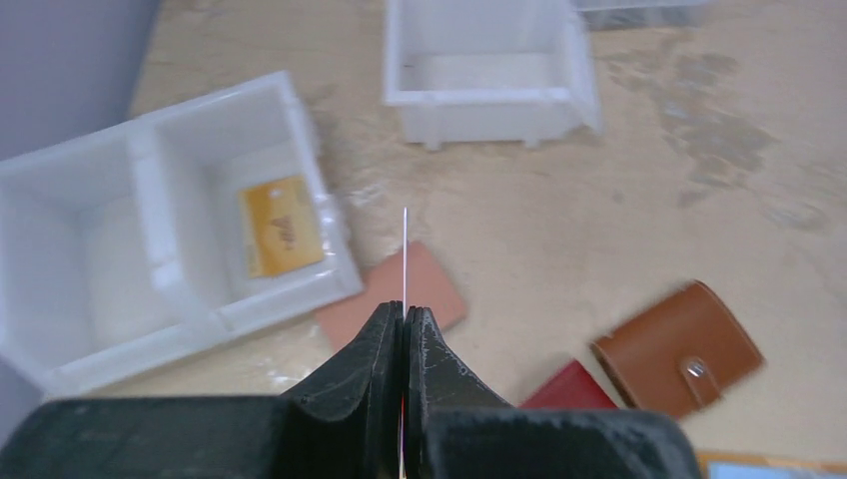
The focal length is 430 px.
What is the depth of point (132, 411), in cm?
3.2
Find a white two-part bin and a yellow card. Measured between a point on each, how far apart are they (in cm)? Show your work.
White two-part bin: at (128, 289), depth ≈ 37.3 cm
Yellow card: at (284, 244), depth ≈ 37.8 cm
Offset across the image ≈ 14.1 cm
Depth offset = 37.8 − 37.3 = 0.5 cm
Distance = √(offset across the image² + depth offset²) = √(14.1² + 0.5²) = 14.1 cm
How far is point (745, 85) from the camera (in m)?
0.413
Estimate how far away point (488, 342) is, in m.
0.353
